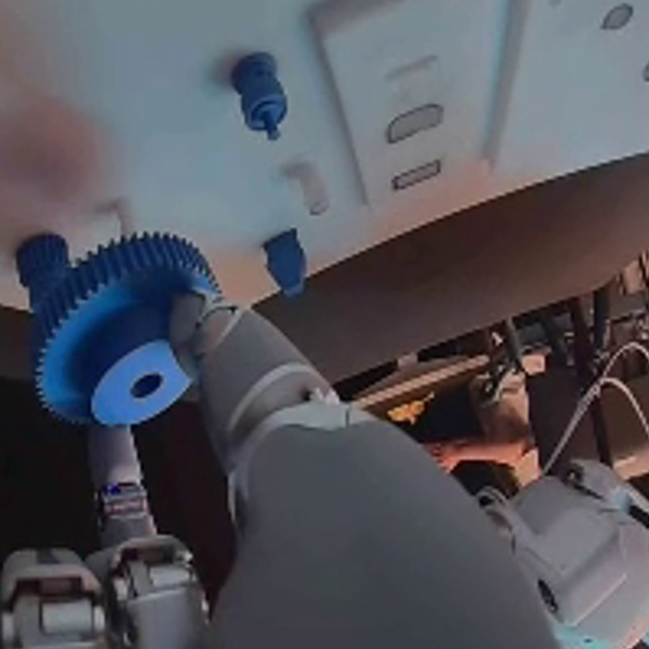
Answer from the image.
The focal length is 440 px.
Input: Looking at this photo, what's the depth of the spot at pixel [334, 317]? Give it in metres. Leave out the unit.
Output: 0.40
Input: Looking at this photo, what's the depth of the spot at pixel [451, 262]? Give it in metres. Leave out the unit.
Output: 0.36
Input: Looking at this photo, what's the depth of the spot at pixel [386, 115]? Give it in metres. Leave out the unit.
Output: 0.17
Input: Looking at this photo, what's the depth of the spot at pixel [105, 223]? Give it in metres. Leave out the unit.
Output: 0.17
